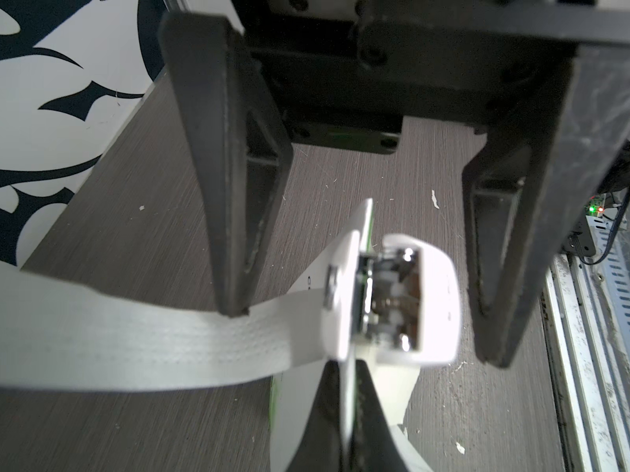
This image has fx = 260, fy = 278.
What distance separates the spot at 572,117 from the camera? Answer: About 5.6 centimetres from the camera.
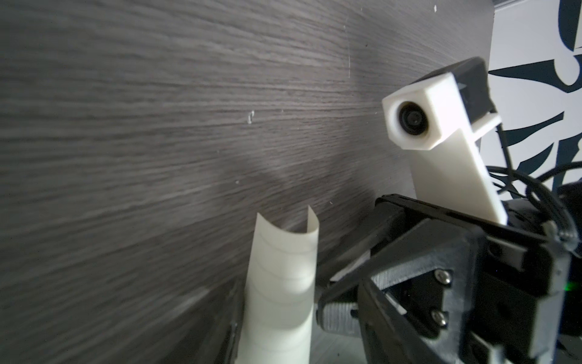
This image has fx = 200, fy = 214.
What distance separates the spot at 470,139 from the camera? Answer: About 10.1 centimetres from the camera.
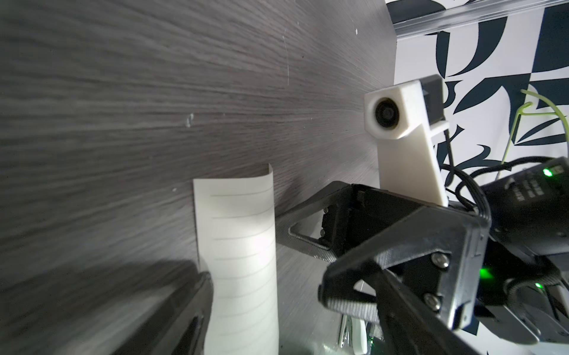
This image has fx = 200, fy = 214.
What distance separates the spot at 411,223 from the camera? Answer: About 10.5 centimetres from the camera.
